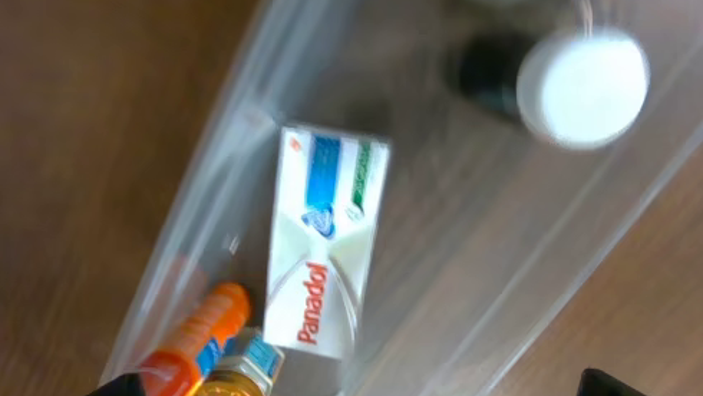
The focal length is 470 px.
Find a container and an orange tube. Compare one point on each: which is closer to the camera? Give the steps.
Container: at (518, 208), depth ≈ 25.1 cm
Orange tube: at (174, 368), depth ≈ 20.0 cm
Depths: 20.0 < 25.1
Answer: orange tube
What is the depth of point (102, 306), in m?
0.293
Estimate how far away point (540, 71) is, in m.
0.122
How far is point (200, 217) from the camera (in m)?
0.267
